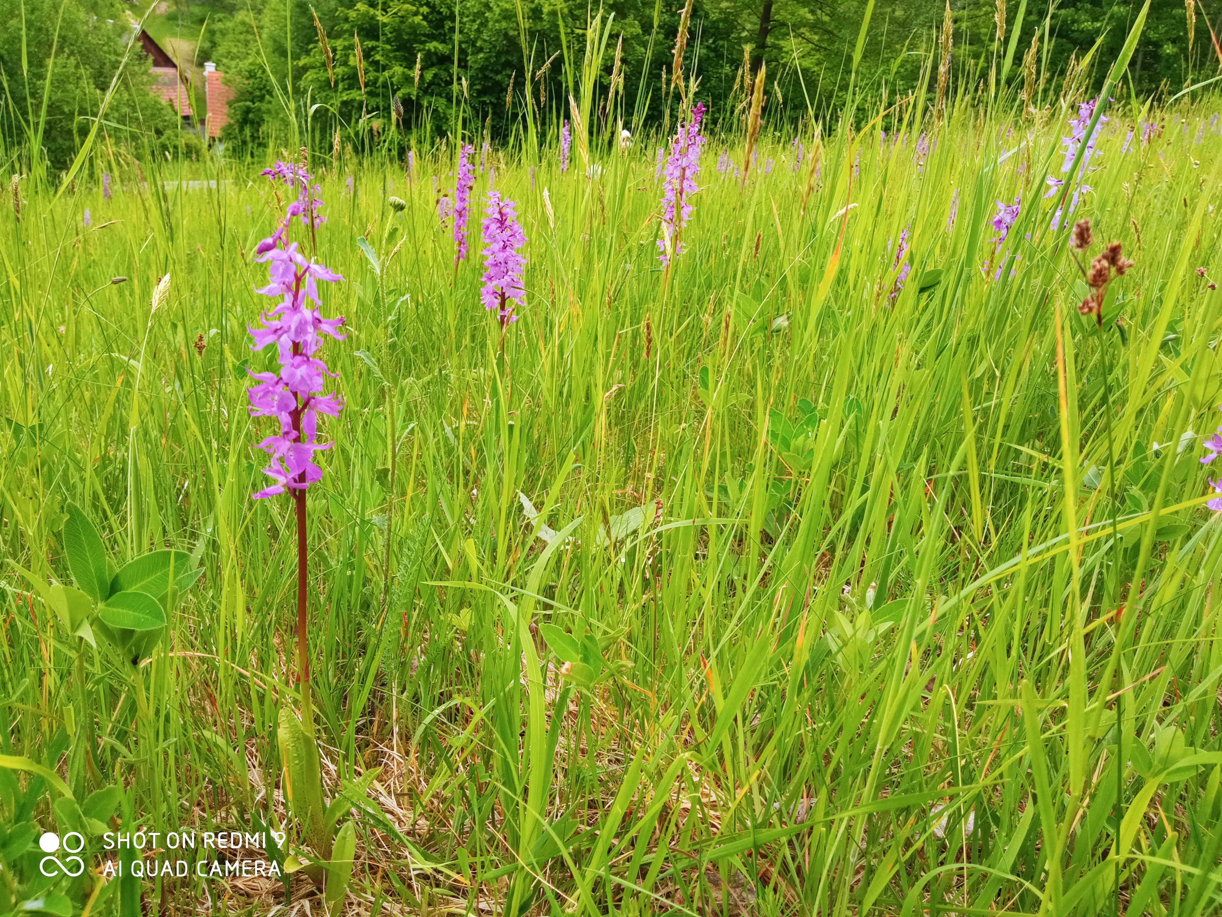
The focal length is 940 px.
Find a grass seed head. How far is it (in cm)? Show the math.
Location: (324, 48)
Endpoints: (312, 6), (334, 88)
Apparent size = sqrt((334 - 312)**2 + (88 - 6)**2) = 85 px
Physical size ~ 4.6 cm
Depth = focal length * physical size / apparent size = 940 * 4.6 / 85 = 50.9 cm
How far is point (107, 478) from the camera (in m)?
0.469
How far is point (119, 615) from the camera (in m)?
0.290
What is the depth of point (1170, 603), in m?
0.366
